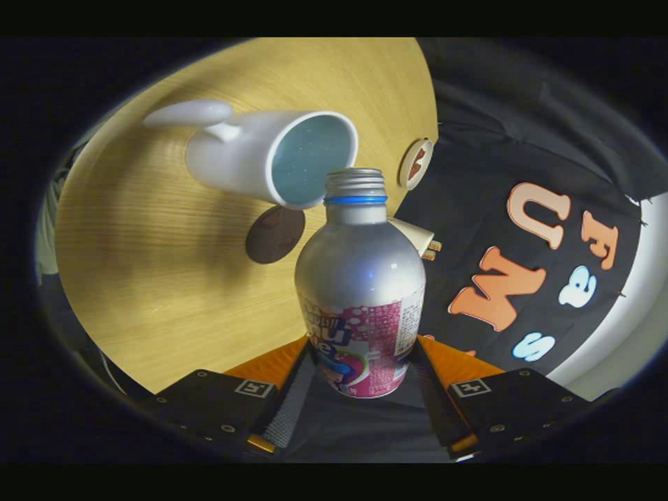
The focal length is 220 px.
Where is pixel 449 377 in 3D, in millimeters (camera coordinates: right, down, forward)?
(51, 68, 77)

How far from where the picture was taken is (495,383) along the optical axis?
0.187ft

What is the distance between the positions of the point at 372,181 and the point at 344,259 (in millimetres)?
42

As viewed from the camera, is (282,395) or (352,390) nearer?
(282,395)

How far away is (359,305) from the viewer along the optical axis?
0.09 m

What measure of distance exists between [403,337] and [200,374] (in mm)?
106

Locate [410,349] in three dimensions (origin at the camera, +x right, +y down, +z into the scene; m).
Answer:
(0.045, 0.070, 0.119)

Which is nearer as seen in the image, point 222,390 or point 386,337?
point 222,390

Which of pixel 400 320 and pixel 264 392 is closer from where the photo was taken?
pixel 264 392

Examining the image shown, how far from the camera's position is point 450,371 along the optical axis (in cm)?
8.2

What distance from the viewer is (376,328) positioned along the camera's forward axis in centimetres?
9.8

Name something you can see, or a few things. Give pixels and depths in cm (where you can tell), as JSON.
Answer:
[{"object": "silver juice bottle", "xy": [359, 279], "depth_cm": 9.1}, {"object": "dark round coaster", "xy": [272, 236]}, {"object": "wooden desk", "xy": [150, 279]}, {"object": "white mug", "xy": [255, 156]}]

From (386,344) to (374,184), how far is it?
0.09 m

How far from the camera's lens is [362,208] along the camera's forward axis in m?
0.10

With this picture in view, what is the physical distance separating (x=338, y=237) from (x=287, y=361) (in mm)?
81

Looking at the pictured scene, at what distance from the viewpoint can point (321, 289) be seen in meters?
0.10

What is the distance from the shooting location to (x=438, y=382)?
77mm

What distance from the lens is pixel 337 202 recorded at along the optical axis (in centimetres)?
10.0
